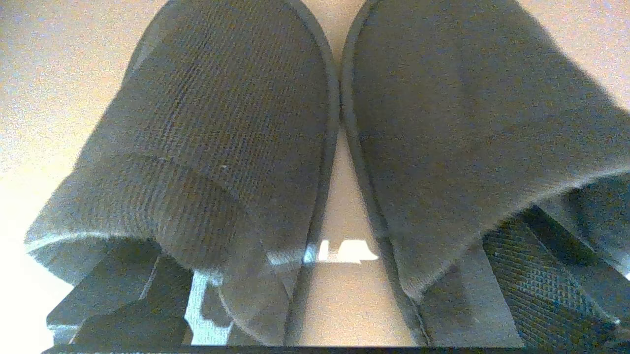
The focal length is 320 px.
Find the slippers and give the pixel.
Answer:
[232, 123]

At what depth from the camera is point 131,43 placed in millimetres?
151
